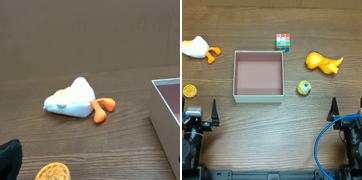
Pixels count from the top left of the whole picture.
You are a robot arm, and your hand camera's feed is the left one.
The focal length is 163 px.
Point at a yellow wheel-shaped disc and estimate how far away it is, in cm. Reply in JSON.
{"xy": [52, 172], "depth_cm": 24.4}
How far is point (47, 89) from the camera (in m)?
0.528
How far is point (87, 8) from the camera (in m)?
0.511
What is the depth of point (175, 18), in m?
0.531
